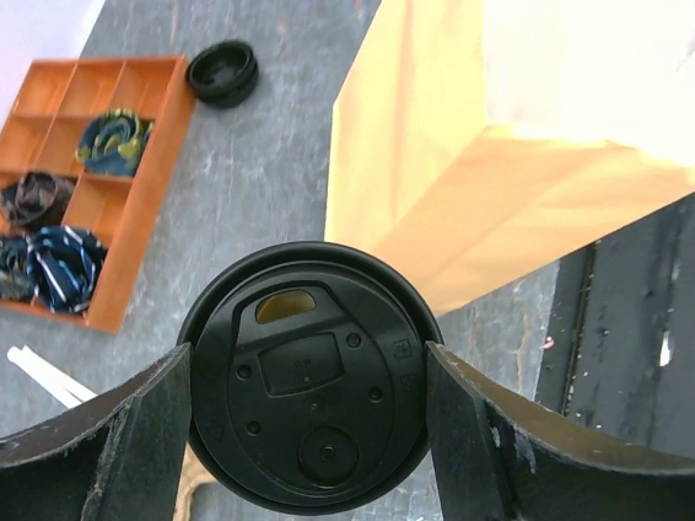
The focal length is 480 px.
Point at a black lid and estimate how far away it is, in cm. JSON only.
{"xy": [310, 332], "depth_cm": 14.4}
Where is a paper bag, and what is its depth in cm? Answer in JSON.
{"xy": [481, 165], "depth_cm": 19.8}
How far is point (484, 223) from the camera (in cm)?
25.0
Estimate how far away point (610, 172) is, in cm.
20.0
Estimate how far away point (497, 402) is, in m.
0.10
